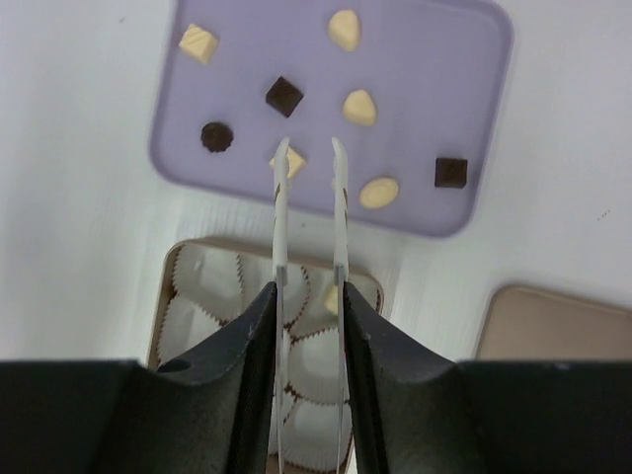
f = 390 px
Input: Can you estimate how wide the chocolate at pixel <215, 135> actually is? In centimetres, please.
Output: 2.8 cm
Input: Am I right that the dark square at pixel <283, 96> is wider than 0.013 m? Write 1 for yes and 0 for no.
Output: 1
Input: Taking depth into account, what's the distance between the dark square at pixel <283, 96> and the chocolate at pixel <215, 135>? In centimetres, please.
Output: 7.1 cm
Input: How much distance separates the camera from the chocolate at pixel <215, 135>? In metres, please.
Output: 0.350 m
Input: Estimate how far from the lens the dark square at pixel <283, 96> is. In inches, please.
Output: 13.6 in
